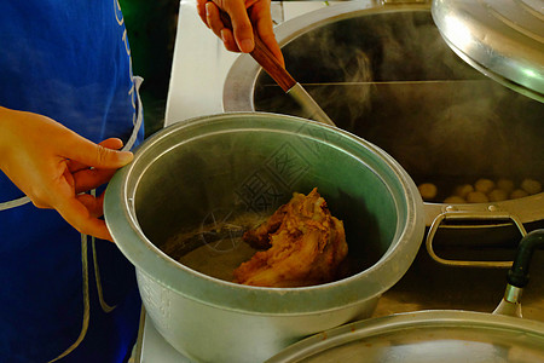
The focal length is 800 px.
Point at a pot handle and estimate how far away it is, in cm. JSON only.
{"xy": [469, 218], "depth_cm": 103.5}
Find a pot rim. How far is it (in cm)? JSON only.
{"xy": [261, 294], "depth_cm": 83.7}
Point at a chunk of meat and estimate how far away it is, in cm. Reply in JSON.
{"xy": [295, 246], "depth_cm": 100.9}
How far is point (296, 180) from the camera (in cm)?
112.3
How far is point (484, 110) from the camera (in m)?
1.51
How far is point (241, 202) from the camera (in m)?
1.16
